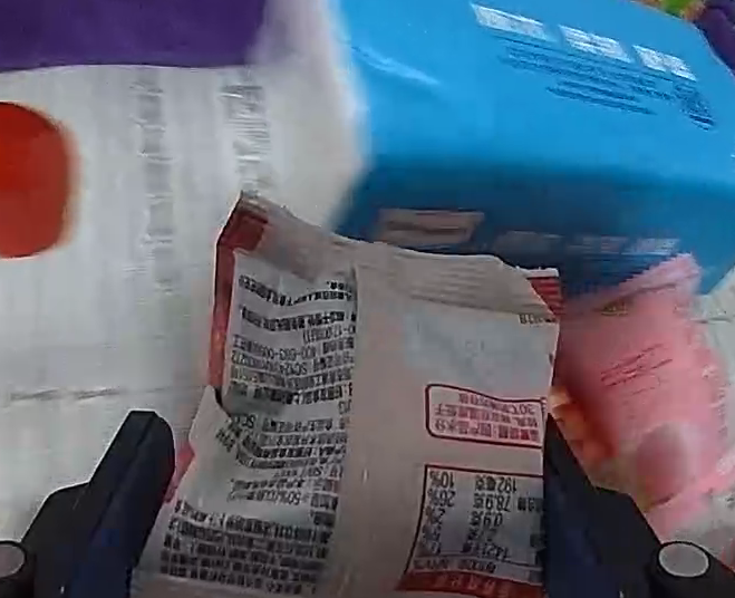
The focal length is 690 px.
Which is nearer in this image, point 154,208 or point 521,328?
point 521,328

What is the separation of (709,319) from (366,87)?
0.159 metres

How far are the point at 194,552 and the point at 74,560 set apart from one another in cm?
2.5

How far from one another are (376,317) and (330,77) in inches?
2.30

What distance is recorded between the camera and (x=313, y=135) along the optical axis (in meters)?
0.153

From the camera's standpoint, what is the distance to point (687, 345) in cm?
16.9

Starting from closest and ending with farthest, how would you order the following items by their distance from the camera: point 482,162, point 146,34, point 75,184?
point 482,162 < point 75,184 < point 146,34

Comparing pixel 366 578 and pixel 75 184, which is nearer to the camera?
pixel 366 578

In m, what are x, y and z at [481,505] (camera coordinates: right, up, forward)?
(0.016, -0.029, 0.094)

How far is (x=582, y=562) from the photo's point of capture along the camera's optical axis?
0.081 meters

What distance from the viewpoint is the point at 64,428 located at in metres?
0.132

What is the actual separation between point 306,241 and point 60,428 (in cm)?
6.6

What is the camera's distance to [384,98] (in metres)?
0.133

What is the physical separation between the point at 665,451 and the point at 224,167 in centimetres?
14.1

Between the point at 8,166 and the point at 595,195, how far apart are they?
147 millimetres

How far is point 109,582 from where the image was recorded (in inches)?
2.99

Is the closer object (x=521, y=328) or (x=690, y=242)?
(x=521, y=328)

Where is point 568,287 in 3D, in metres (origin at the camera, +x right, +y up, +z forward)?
(0.057, 0.003, 0.190)

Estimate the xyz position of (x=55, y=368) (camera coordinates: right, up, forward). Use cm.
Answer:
(-6.7, -1.6, 13.8)

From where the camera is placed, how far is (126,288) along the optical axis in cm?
15.4

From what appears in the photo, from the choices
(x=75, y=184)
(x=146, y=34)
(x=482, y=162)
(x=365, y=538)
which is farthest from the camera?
(x=146, y=34)

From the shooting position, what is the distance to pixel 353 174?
0.132 metres

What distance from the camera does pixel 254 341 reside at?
0.110 meters
